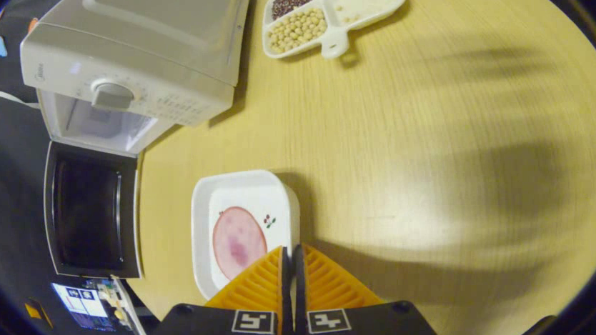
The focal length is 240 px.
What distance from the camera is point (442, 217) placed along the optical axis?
0.112 metres

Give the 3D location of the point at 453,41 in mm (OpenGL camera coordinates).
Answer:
(114, 100, -111)

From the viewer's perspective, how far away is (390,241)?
0.422ft

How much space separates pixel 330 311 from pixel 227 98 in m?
0.217

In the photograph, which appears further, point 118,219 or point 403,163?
point 118,219

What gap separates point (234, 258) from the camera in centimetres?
19.4

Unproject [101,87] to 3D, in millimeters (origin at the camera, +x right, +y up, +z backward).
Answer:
(-170, 78, -131)

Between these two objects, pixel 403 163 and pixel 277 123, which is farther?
pixel 277 123

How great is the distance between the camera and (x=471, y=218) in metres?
0.101

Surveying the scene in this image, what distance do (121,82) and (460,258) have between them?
0.285 meters

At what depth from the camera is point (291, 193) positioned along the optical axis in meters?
0.156

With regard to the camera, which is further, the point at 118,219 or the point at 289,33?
the point at 118,219

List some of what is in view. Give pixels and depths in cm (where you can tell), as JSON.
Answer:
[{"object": "open door", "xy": [91, 218]}, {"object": "white square plate", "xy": [276, 199], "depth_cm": 17.7}, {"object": "microwave", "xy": [140, 38], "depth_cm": 13.0}]

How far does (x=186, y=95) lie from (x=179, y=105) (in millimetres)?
22

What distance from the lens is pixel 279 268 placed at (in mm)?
118

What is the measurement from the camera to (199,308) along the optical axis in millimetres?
67

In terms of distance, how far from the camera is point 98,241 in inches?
13.80

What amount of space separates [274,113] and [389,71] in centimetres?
11.2
